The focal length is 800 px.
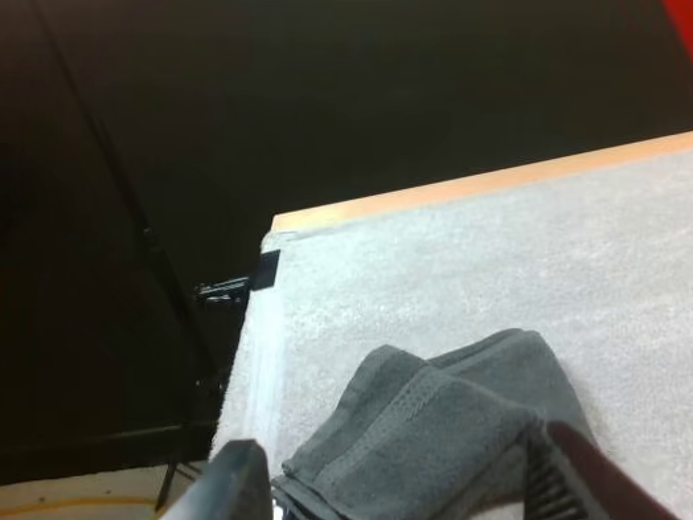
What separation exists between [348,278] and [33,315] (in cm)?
96.2

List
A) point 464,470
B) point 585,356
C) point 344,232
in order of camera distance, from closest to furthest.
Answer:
point 464,470 → point 585,356 → point 344,232

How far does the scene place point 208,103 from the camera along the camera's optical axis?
48.41 inches

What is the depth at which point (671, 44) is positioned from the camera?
1123 mm

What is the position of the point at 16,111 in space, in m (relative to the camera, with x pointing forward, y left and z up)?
(1.307, 0.528, 0.237)

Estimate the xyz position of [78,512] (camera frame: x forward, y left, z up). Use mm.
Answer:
(1831, 606, -573)

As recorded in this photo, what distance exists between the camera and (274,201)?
1.322 meters

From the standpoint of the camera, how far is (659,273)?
0.706 metres

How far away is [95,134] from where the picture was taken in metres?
1.255

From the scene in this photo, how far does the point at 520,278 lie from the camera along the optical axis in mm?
750

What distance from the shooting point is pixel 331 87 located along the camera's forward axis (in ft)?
3.928

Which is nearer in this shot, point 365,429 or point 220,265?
point 365,429

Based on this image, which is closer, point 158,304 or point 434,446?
point 434,446

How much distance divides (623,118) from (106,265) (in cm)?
91.9

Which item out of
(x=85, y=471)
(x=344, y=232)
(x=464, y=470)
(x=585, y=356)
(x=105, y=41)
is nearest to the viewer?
(x=464, y=470)

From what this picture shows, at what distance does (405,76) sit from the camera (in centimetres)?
117.6

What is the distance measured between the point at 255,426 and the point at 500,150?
2.329 feet

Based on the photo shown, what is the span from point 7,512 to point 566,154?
150.1 centimetres

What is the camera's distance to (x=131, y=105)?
1.243 metres

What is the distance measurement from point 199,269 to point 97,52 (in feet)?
1.324

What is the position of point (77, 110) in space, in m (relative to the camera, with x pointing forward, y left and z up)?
(1.276, 0.421, 0.234)

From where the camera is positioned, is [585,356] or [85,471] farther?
[85,471]

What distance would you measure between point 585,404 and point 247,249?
0.869 m
